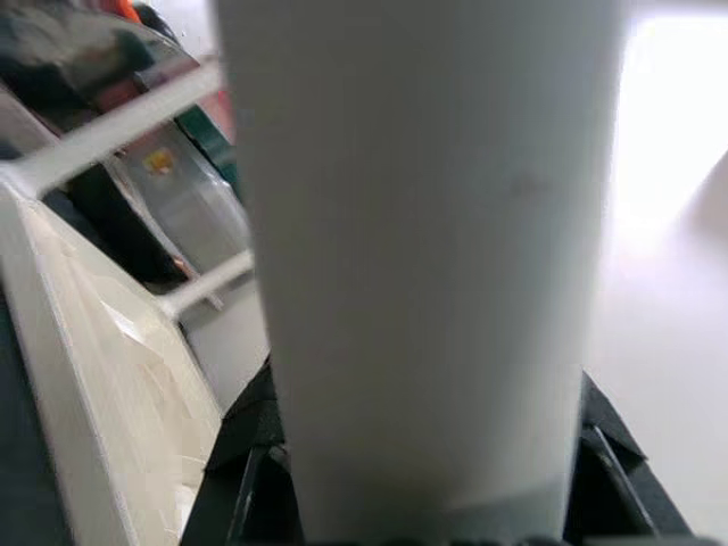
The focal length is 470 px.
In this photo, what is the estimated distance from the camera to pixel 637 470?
66 millimetres

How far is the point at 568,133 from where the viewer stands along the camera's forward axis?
50 mm

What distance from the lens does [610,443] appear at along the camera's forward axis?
70mm

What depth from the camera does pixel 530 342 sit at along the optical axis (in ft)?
0.192

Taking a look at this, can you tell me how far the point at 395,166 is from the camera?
0.050 metres

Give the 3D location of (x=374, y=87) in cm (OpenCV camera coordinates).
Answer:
(0.1, -1.9, 4.7)

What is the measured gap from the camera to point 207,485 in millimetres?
66

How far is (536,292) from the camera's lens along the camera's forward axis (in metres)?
0.056

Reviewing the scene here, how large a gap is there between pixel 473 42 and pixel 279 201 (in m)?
0.027

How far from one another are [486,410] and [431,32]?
46 mm

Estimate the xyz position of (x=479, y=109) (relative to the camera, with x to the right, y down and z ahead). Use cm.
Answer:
(1.1, -1.7, 4.8)

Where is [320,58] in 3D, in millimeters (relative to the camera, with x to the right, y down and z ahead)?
(-5, -21, 47)

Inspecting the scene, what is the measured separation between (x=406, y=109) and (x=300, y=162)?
0.013 metres

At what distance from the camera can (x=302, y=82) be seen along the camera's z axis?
0.157 feet

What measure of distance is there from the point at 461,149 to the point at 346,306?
0.023 metres

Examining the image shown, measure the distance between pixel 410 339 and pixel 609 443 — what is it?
38mm

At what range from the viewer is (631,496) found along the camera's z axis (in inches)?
2.40
